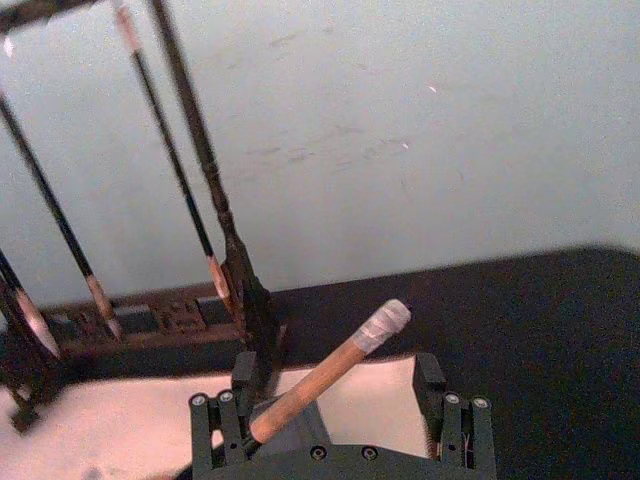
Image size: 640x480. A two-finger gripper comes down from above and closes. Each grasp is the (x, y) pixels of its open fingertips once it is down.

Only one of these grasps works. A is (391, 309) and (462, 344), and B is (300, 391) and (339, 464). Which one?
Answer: B

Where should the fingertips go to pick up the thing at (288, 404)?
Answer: [[323, 368], [372, 433]]

